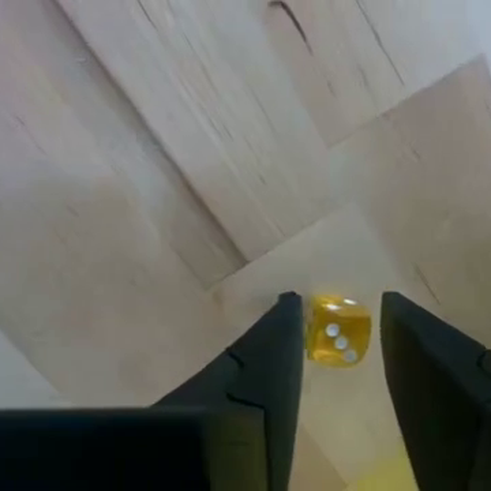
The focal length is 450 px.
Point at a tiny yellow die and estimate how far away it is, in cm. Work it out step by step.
Pixel: (340, 318)
Endpoints: (338, 296), (338, 366)
Apparent size = 366 - 296 = 70 px
True size ~ 1.8 cm
Depth = focal length * true size / apparent size = 450 * 1.8 / 70 = 11.6 cm
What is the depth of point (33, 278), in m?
0.10
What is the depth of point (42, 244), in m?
0.10
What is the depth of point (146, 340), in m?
0.11
